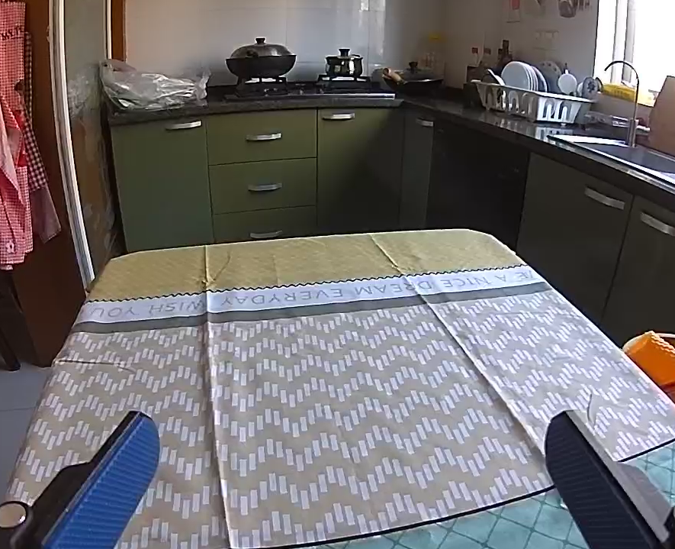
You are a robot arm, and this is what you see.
Distance from the spot at (x=1, y=153) to the table at (x=341, y=398) in centimeters? Number only.

123.5

The point at (x=252, y=412) vs the point at (x=531, y=27): is the first one nearer the camera?

Yes.

Estimate the distance between the camera and the table at (x=341, y=398). (in centimeters) Number only.

39.2

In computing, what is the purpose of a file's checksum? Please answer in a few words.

Verifying data integrity.

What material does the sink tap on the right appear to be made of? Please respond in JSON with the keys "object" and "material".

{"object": "sink tap", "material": "metal"}

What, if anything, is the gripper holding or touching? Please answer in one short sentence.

The gripper does not appear to be holding anything.

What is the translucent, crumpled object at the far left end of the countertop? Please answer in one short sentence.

It appears to be a plastic bag.

Of the two, the point at (x=4, y=340) and the spot at (x=1, y=153), which one is farther back?

point at (x=4, y=340)

